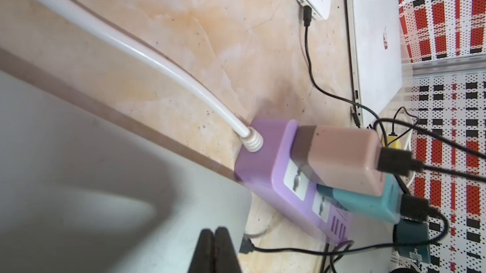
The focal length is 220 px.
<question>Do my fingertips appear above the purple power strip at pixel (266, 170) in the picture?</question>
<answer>no</answer>
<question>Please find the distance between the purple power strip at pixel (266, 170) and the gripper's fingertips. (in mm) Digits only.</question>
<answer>59</answer>
